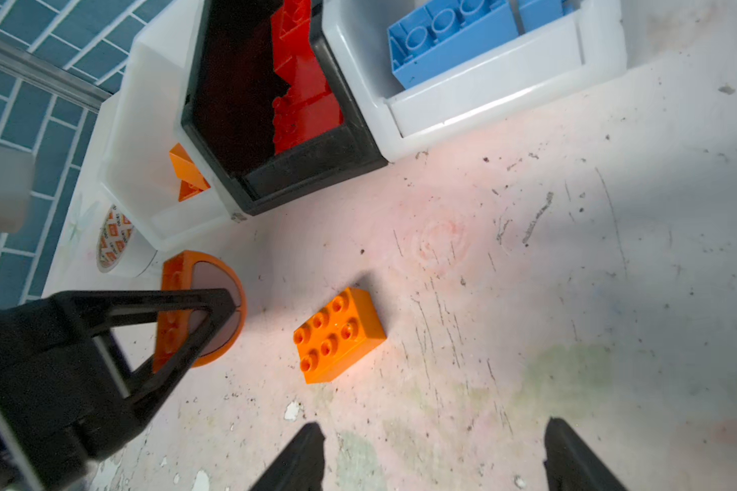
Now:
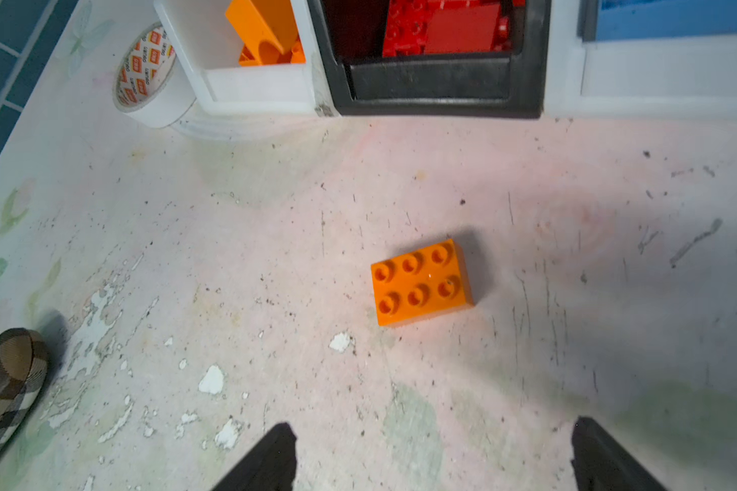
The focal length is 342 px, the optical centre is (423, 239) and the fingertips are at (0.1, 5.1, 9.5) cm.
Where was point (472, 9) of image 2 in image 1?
[323, 100]
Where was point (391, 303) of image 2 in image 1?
[311, 359]
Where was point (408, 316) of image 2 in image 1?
[327, 366]
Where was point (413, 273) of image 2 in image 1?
[322, 327]
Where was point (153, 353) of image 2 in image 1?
[153, 477]
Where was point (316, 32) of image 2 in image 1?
[208, 162]
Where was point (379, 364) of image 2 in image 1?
[324, 420]
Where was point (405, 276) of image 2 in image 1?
[317, 332]
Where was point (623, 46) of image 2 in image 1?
[413, 90]
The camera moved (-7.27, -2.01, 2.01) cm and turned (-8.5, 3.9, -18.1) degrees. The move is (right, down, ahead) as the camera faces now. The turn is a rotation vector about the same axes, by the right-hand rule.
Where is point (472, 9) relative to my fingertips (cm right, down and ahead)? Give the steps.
In image 1: (323, 100)
Lens distortion: small
With the camera's turn undone = (323, 100) rotated by (8.5, -3.9, 18.1) degrees = (350, 2)
Shift in x = 350 − 472 = -122 px
Pixels from centre = 350 − 423 = -73 px
Depth = (focal length × move right − pixels from centre × move ahead) / shift = (342 × (-7.27) − (-73) × 2.01) / (-122) = (-2486.34 − (-146.73)) / (-122) = -2339.61 / (-122) = 19.2 cm
Right of the camera ≈ 2.7 cm
Down from the camera ≈ -12.1 cm
From the fingertips = (right, down, depth) − fingertips = (2.7, -12.1, 19.2) − (0.1, 5.1, 9.5) = (2.6, -17.2, 9.7) cm
Between the fingers? no
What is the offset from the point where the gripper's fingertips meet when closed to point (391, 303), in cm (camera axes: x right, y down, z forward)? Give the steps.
In image 1: (311, 359)
Lens distortion: small
With the camera's turn undone = (311, 359) rotated by (8.5, -3.9, 18.1) degrees = (265, 264)
Shift in x = 265 − 391 = -126 px
Pixels from centre = 265 − 423 = -158 px
Depth = (focal length × move right − pixels from centre × move ahead) / shift = (342 × (-7.27) − (-158) × 2.01) / (-126) = (-2486.34 − (-317.58)) / (-126) = -2168.76 / (-126) = 17.2 cm
Right of the camera ≈ -1.6 cm
Down from the camera ≈ 3.0 cm
From the fingertips = (right, down, depth) − fingertips = (-1.6, 3.0, 17.2) − (0.1, 5.1, 9.5) = (-1.7, -2.1, 7.7) cm
Between the fingers? no
